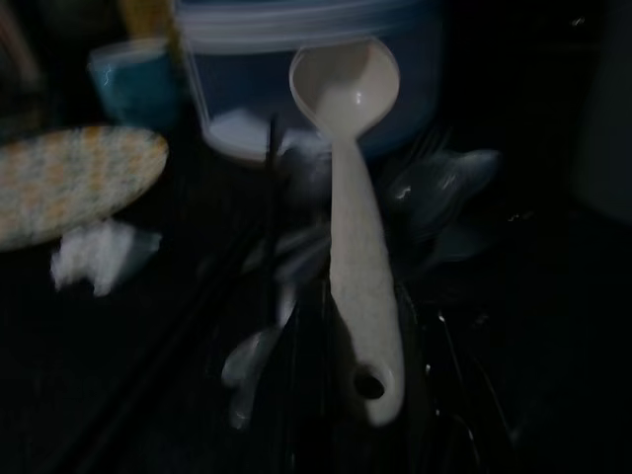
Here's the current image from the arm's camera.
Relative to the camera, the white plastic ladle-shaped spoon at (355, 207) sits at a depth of 12.4 centimetres.
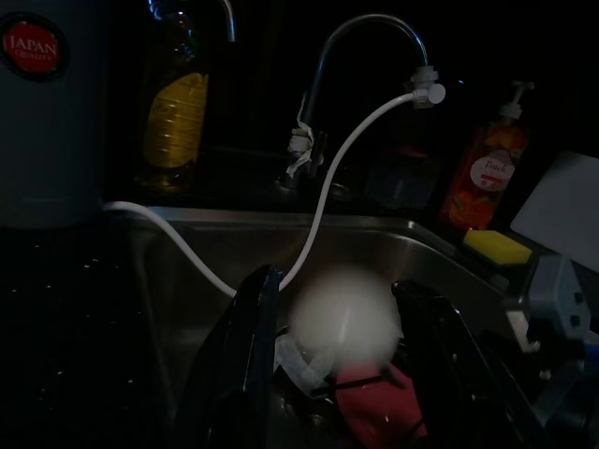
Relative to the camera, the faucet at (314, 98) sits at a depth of 57.1 centimetres.
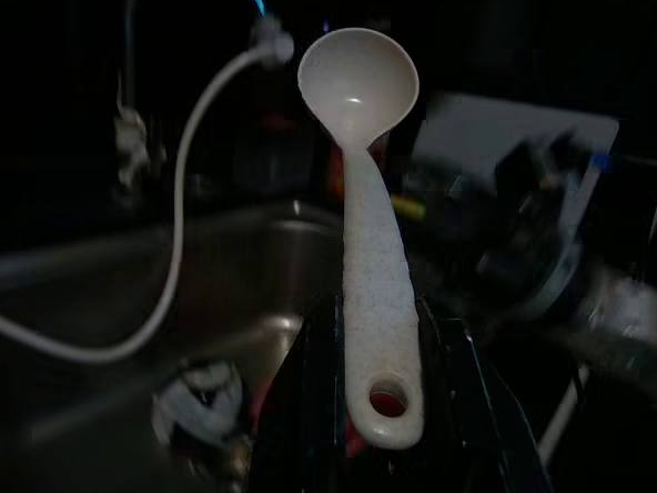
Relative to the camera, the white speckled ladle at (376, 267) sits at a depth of 10.6 centimetres.
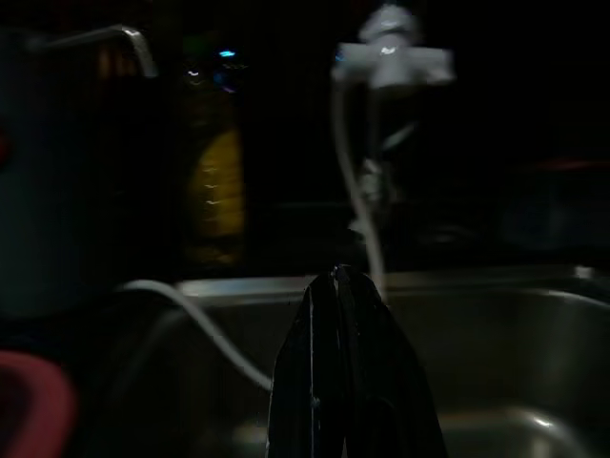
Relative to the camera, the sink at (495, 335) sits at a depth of 46.2 centimetres.
